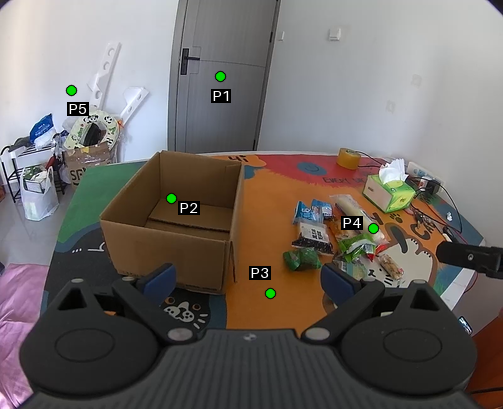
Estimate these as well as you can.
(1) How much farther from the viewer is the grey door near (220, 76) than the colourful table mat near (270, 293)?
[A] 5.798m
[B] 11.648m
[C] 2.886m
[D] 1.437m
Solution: D
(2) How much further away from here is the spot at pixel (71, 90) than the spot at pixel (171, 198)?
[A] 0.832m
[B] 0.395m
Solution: A
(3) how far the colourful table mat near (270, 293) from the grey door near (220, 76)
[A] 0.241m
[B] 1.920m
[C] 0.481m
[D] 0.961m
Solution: B
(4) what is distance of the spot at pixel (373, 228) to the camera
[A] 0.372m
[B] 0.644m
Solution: A
